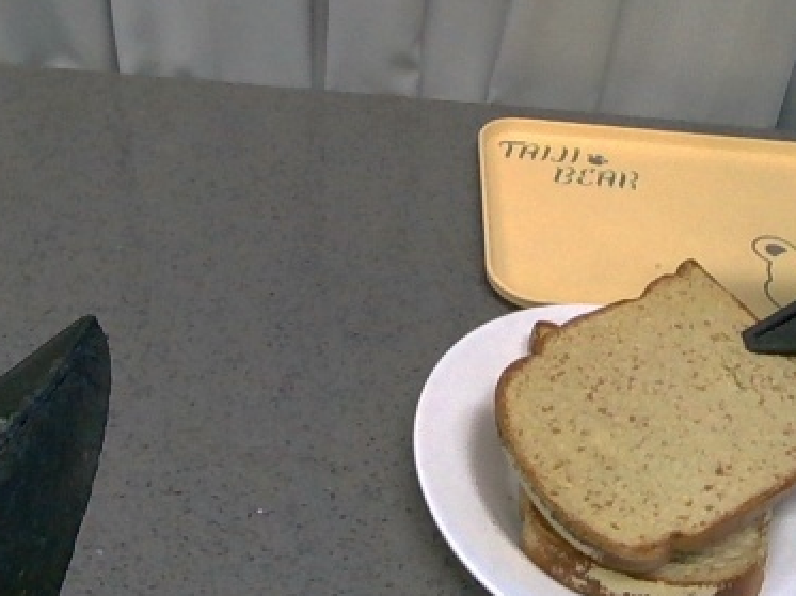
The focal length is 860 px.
Prompt: Is the plate at <464, 473> inside 30 in of the manipulator's finger tips?
Response: Yes.

